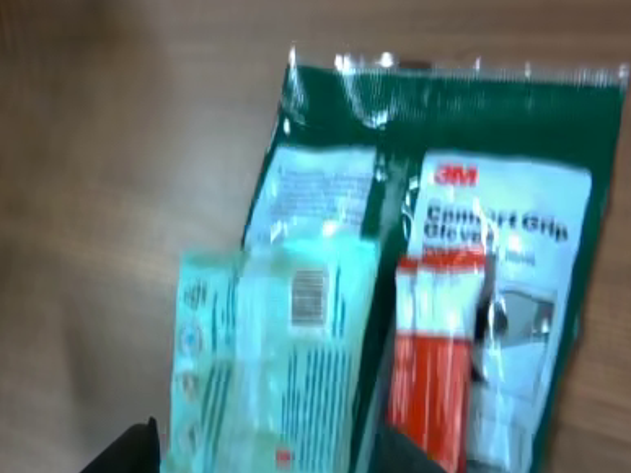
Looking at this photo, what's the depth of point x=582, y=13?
Its depth is about 23.2 cm.
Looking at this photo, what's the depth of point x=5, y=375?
Its depth is about 27.0 cm.
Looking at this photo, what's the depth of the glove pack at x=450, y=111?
Its depth is about 23.1 cm.
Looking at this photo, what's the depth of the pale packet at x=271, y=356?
Its depth is about 19.2 cm.
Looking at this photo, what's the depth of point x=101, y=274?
Its depth is about 26.9 cm.
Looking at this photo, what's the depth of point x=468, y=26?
Its depth is about 24.6 cm.
